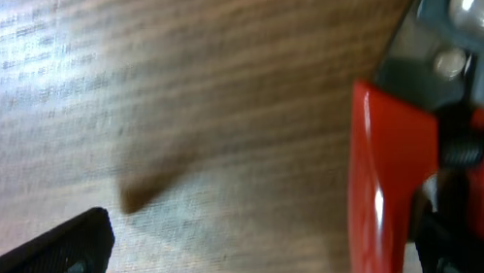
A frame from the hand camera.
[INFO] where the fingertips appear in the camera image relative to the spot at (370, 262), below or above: above
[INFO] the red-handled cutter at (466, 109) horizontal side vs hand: right
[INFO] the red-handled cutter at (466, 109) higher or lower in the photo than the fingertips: higher
